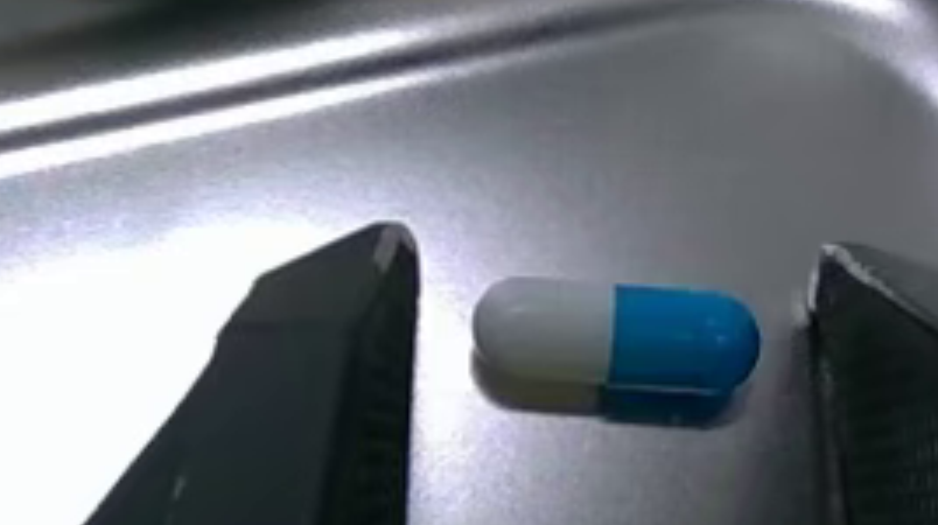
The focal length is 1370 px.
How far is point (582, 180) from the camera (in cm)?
10.9
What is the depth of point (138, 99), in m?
0.108
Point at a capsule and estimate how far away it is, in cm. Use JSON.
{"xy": [624, 337], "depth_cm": 10.1}
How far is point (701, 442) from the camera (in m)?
0.100
